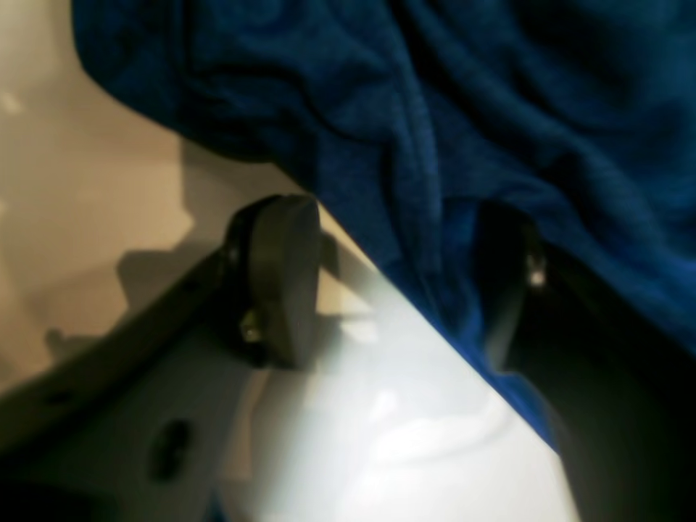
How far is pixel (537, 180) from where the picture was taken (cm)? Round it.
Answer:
around 10cm
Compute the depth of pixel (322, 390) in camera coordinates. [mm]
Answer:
around 142mm
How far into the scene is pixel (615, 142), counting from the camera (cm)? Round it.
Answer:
around 10cm
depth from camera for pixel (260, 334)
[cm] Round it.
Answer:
around 9cm
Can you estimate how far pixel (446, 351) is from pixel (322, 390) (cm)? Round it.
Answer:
around 5cm
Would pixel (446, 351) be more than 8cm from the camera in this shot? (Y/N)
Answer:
Y
